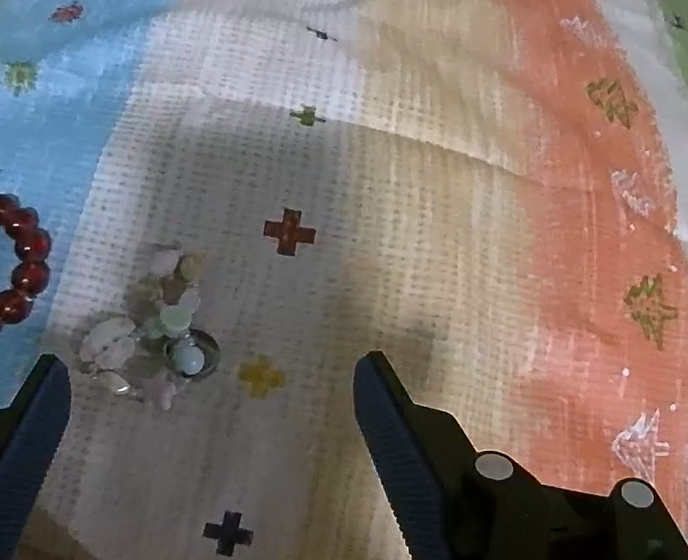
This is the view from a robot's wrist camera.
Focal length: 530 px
How far away does the point at <151, 308> sit from the point where this was shot (meters)?
Answer: 0.183 m.
Of the point at <117, 466> and the point at <352, 193>, which lies nearer to the camera?
Answer: The point at <117, 466>.
Of the two, the point at <22, 60> and the point at <12, 236>, which is closest to the camera?
Answer: The point at <12, 236>.
